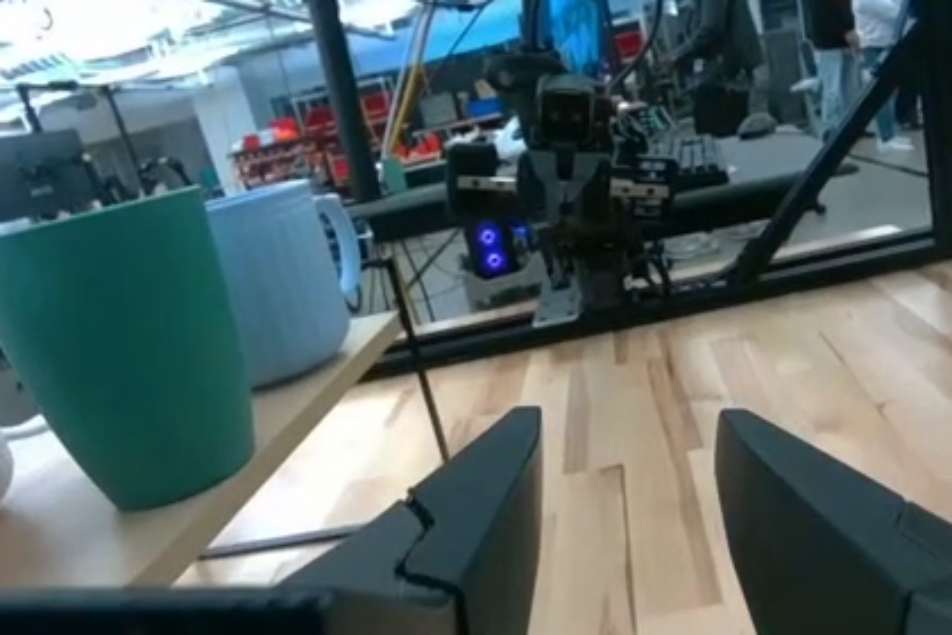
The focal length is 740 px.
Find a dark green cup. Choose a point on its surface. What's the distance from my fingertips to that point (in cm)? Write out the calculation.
Where the fingertips would meet: pixel (631, 439), depth: about 11.0 cm
Dark green cup: pixel (96, 284), depth: about 23.7 cm
Forward = object depth - fingertip depth = 23.7 - 11.0 = 12.7 cm
Right of the fingertips: about -16.2 cm
Down from the fingertips: about -2.8 cm
Distance = sqrt(forward^2 + right^2 + down^2) = sqrt(12.7^2 + (-16.2)^2 + (-2.8)^2) = 20.8 cm
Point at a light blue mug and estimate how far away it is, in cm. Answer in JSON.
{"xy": [289, 284], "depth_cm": 36.0}
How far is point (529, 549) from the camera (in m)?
0.088
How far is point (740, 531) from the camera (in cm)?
9.3
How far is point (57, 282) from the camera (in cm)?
23.3
